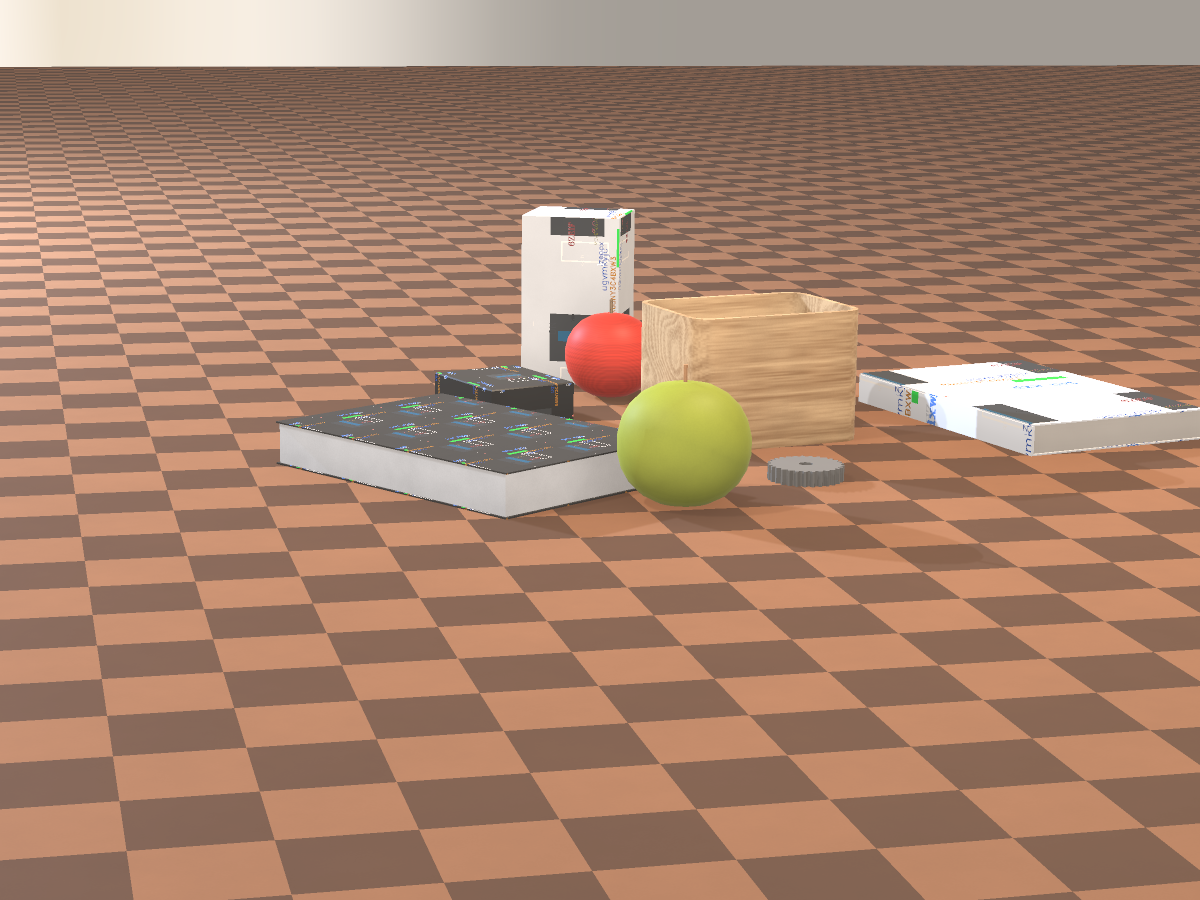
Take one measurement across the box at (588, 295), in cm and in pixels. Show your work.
Real span ≈ 8.6 cm
Endpoints: (522, 294), (633, 296)
Span in pixels = √((633 − 522)² + (296 − 294)²) = 111 px
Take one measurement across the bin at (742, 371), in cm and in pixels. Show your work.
Real span ≈ 14.4 cm
Endpoints: (641, 371), (855, 371)
Span in pixels = 855 − 641 = 214 px
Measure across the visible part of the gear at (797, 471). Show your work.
Real span ≈ 4.7 cm
Endpoints: (767, 471), (843, 471)
Span in pixels = 843 − 767 = 76 px
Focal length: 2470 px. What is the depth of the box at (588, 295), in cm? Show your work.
Depth = focal length × real span ÷ span in pixels = 2470 × 8.6 ÷ 111 = 191.4 cm
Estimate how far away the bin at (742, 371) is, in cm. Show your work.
Depth = focal length × real span ÷ span in pixels = 2470 × 14.4 ÷ 214 = 166.2 cm
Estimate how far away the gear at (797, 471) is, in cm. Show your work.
Depth = focal length × real span ÷ span in pixels = 2470 × 4.7 ÷ 76 = 152.8 cm
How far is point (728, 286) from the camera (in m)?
2.388
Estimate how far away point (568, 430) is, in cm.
155.3
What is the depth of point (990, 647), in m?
1.190
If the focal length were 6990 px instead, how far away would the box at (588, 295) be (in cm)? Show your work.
Depth = focal length × real span ÷ span in pixels = 6990 × 8.6 ÷ 111 = 541.6 cm
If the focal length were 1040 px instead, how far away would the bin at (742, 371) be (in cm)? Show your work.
Depth = focal length × real span ÷ span in pixels = 1040 × 14.4 ÷ 214 = 70.0 cm
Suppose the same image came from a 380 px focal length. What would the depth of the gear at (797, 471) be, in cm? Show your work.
Depth = focal length × real span ÷ span in pixels = 380 × 4.7 ÷ 76 = 23.5 cm
